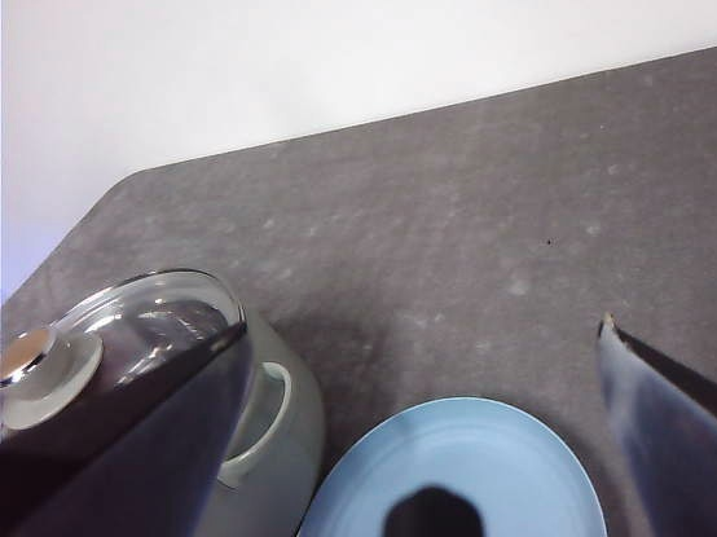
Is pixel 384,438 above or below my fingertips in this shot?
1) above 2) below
2

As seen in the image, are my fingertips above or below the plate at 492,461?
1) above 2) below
1

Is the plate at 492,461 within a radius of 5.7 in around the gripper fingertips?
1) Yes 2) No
2

